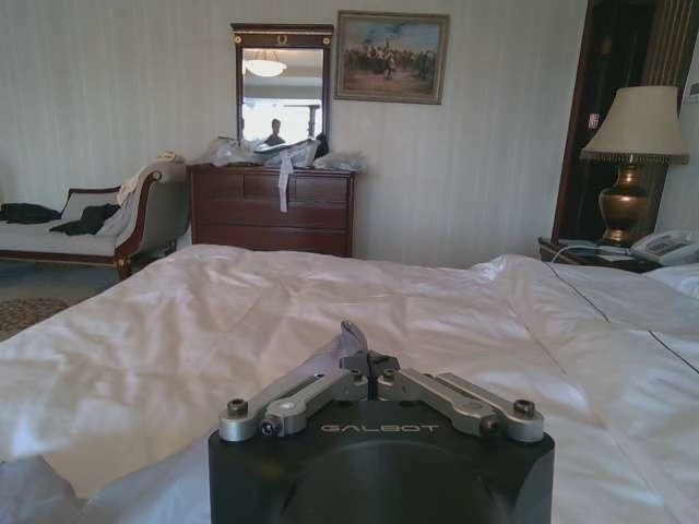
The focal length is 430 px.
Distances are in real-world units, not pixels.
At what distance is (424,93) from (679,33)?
156.2cm

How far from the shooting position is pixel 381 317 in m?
1.012

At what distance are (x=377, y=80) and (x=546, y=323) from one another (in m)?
2.772

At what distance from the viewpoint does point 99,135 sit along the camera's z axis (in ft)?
11.354

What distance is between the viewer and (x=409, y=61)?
3180 mm

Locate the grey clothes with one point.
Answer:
(350, 342)

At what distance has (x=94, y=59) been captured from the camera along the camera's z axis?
3.317 metres

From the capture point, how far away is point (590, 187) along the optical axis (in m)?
3.136

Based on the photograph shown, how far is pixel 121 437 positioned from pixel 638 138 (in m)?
2.210

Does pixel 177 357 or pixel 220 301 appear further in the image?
pixel 220 301

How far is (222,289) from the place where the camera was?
44.86 inches

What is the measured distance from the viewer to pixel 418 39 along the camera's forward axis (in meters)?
3.138

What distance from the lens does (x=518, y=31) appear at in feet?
10.137

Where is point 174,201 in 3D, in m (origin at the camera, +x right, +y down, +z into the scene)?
(-1.241, -0.463, 3.120)

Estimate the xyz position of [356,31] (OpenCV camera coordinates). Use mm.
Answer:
(94, -1734, 3150)

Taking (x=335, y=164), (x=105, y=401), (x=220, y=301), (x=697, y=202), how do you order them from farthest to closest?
(x=335, y=164) → (x=697, y=202) → (x=220, y=301) → (x=105, y=401)

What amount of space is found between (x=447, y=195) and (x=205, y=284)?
102.45 inches

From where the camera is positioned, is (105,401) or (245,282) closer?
(105,401)
